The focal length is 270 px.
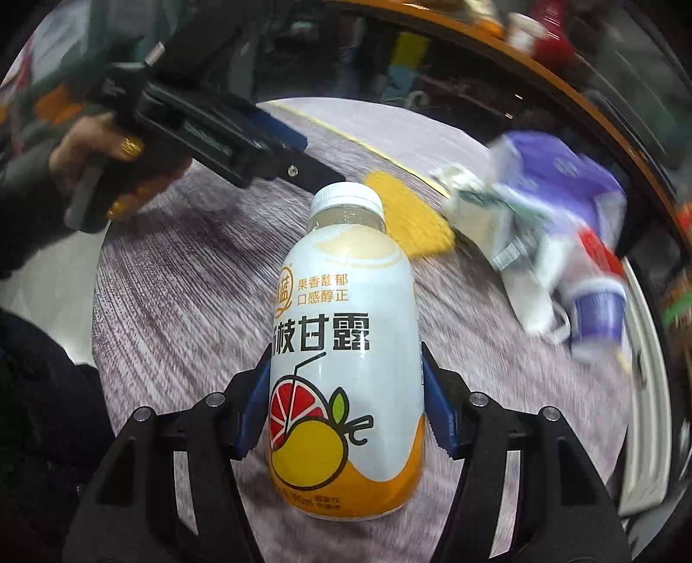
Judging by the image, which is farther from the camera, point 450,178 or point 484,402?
point 450,178

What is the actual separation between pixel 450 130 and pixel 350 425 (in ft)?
2.137

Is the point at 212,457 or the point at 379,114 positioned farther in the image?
the point at 379,114

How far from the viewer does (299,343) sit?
89 mm

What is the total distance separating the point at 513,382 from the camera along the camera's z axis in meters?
0.176

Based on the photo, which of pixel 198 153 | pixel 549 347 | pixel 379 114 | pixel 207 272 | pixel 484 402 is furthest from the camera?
pixel 379 114

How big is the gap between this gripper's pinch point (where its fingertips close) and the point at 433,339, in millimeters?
85

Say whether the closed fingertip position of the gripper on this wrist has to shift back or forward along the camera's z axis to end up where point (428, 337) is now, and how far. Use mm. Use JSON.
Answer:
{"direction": "forward", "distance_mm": 57}

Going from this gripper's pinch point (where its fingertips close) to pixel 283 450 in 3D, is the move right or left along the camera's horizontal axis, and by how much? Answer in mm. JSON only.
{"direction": "left", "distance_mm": 23}

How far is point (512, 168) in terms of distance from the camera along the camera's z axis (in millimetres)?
232

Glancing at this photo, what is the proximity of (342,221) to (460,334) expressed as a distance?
13.7cm

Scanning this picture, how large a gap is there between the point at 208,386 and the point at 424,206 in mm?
249

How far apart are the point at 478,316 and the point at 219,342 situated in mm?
202

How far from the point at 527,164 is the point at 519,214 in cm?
11.9

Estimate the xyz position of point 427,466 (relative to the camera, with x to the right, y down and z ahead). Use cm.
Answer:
(5.0, 11.5, 13.0)

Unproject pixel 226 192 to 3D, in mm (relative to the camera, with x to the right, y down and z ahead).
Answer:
(-117, -86, 231)

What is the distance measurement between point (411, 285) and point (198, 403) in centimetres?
9.4

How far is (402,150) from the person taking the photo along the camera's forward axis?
1.225 ft

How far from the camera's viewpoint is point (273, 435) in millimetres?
80

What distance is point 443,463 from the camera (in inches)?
5.17

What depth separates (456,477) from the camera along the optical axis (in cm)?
12.6

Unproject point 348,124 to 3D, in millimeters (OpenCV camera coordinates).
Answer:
(3, -261, 394)

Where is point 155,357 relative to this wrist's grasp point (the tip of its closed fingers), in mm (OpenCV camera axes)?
(-121, 12, 1)

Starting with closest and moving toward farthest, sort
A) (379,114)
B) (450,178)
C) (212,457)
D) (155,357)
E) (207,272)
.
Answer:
(212,457) → (155,357) → (207,272) → (450,178) → (379,114)

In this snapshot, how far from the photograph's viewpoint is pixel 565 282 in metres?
0.216

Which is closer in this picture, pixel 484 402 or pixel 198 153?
pixel 484 402

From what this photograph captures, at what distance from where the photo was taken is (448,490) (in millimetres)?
120
